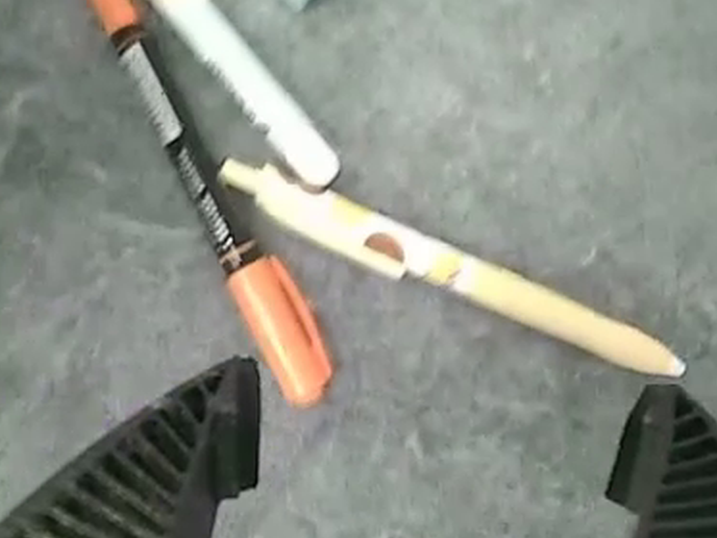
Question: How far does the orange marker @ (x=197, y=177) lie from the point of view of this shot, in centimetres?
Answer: 24.3 cm or so.

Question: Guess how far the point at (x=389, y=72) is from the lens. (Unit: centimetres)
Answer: The point at (x=389, y=72) sits about 25.9 cm away.

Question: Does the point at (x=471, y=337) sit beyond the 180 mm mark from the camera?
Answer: Yes

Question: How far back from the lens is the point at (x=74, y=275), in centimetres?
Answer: I'd estimate 24.5 cm.

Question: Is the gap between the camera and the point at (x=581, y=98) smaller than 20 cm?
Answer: No

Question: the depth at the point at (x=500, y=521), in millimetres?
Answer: Estimated at 252 mm.

